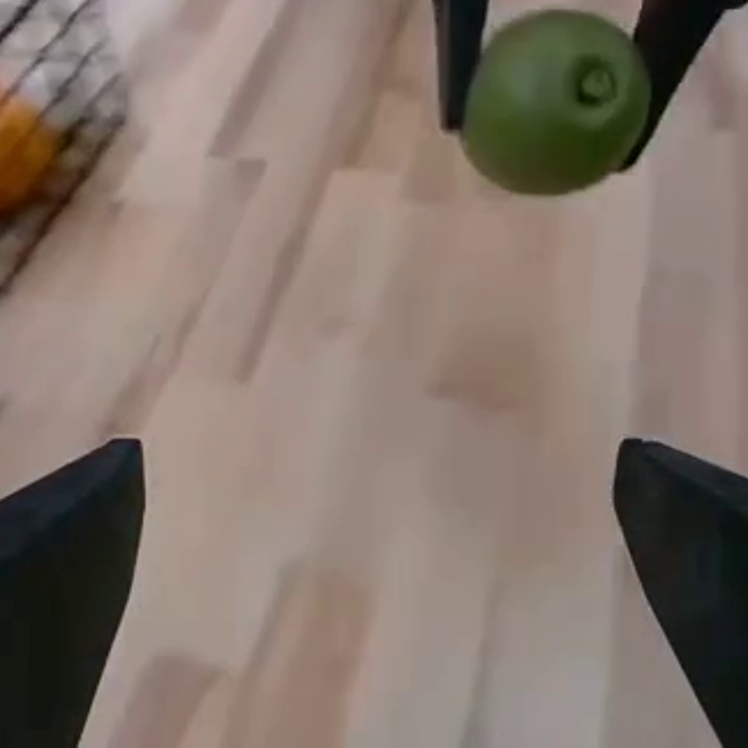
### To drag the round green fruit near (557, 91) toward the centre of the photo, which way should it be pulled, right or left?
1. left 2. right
1. left

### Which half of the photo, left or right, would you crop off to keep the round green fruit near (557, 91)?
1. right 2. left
2. left

